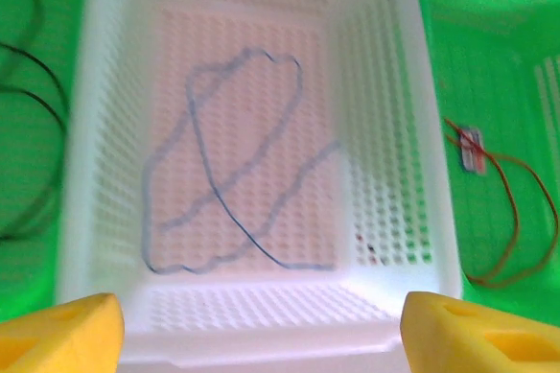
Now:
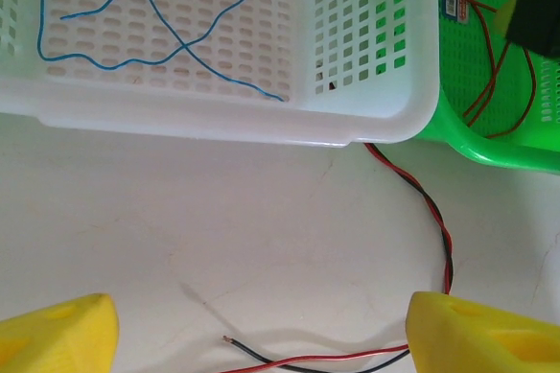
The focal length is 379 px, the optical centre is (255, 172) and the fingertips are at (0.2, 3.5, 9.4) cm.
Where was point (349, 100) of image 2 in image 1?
[388, 278]
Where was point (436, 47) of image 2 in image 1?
[454, 241]
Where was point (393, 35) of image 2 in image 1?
[419, 234]
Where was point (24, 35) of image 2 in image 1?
[134, 249]
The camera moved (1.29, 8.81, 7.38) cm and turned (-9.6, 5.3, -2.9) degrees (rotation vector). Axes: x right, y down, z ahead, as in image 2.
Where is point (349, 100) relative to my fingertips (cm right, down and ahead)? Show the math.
Same point in image 1: (388, 278)
Lens distortion: small
Without the rotation = (388, 278) rotated by (9.6, -5.3, 2.9) degrees = (343, 215)
Parallax in y = 215 - 100 = 115 px
Pixels from centre = 215 - 172 = 43 px
Depth = (focal length * move down - pixels from centre * move ahead) / parallax = (379 * 8.81 - 43 * 7.38) / 115 = (3338.99 - 317.34) / 115 = 3021.65 / 115 = 26.3 cm
Right of the camera = (x - centre x) * depth / focal length = (349 - 255) * 26.3 / 379 = 6.5 cm
Down from the camera = (y - centre y) * depth / focal length = (100 - 172) * 26.3 / 379 = -5.0 cm
From the fingertips = (right, down, depth) - fingertips = (6.5, -5.0, 26.3) - (0.2, 3.5, 9.4) = (6.3, -8.5, 16.9) cm
Would closing now pinch that exact spot? no
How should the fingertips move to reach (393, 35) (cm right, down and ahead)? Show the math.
Same point in image 1: (419, 234)
Lens distortion: small
Without the rotation = (419, 234) rotated by (9.6, -5.3, 2.9) degrees = (375, 176)
Parallax in y = 176 - 35 = 141 px
Pixels from centre = 176 - 172 = 4 px
Depth = (focal length * move down - pixels from centre * move ahead) / parallax = (379 * 8.81 - 4 * 7.38) / 141 = (3338.99 - 29.52) / 141 = 3309.47 / 141 = 23.5 cm
Right of the camera = (x - centre x) * depth / focal length = (393 - 255) * 23.5 / 379 = 8.6 cm
Down from the camera = (y - centre y) * depth / focal length = (35 - 172) * 23.5 / 379 = -8.5 cm
From the fingertips = (right, down, depth) - fingertips = (8.6, -8.5, 23.5) - (0.2, 3.5, 9.4) = (8.4, -12.0, 14.1) cm
Would closing now pinch that exact spot? no
